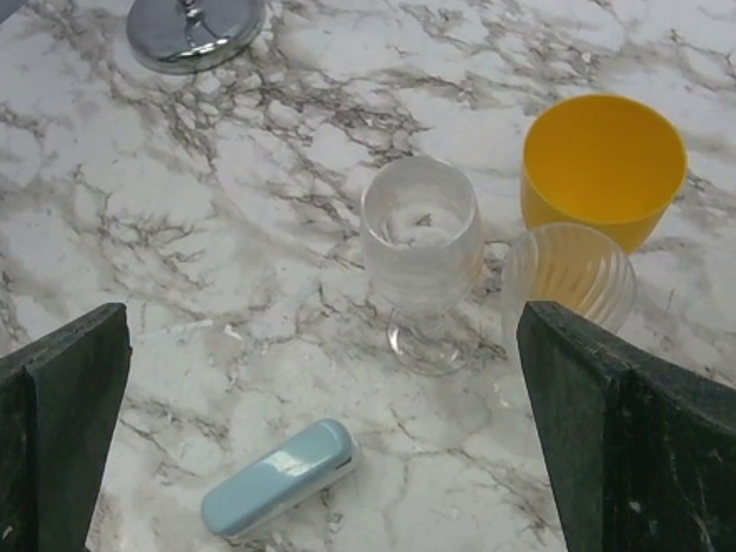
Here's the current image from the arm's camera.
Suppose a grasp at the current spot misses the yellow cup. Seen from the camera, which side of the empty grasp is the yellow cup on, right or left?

right

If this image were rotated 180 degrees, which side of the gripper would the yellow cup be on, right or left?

left

